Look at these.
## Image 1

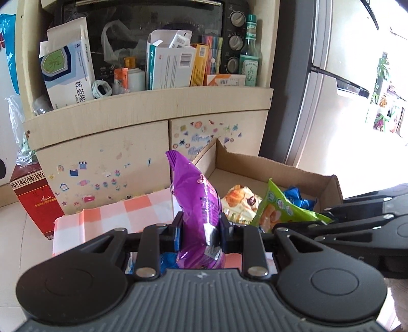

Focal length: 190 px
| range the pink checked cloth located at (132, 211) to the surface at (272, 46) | 488 mm |
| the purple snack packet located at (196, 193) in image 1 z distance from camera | 127 mm |
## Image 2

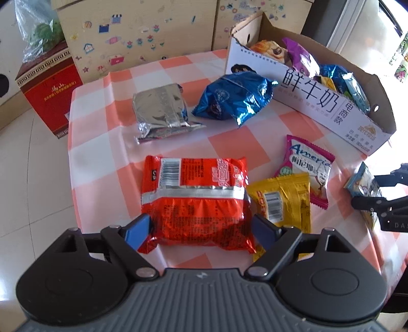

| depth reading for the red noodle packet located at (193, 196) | 142 mm |
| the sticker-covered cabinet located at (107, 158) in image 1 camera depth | 322 mm |
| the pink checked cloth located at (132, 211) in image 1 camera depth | 353 mm |
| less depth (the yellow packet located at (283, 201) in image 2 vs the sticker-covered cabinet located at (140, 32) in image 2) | the yellow packet |
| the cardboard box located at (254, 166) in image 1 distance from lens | 413 mm |
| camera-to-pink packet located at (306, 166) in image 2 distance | 177 mm |
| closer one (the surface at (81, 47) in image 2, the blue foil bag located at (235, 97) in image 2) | the blue foil bag located at (235, 97) in image 2 |
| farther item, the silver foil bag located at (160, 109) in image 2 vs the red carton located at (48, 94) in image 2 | the red carton |
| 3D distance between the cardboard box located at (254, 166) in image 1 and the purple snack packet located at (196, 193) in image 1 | 312 mm |
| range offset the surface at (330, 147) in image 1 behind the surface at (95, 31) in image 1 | 281 mm |
